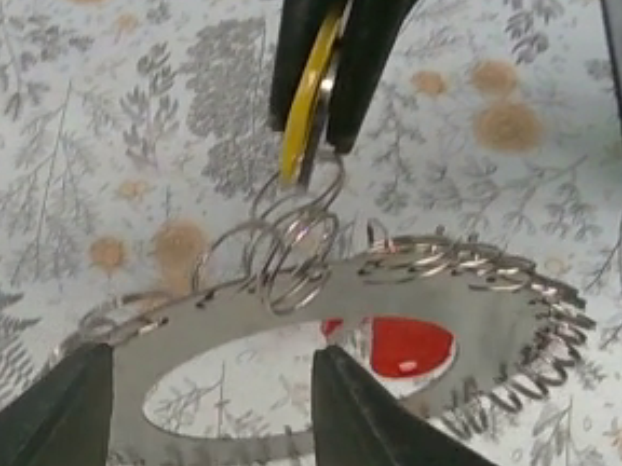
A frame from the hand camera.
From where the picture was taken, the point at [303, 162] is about 14.8cm away.
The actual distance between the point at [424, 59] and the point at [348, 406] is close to 44.9cm.
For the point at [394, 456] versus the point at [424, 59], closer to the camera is the point at [394, 456].
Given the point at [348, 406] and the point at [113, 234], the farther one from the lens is the point at [113, 234].
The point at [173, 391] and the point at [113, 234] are 10.4cm apart.
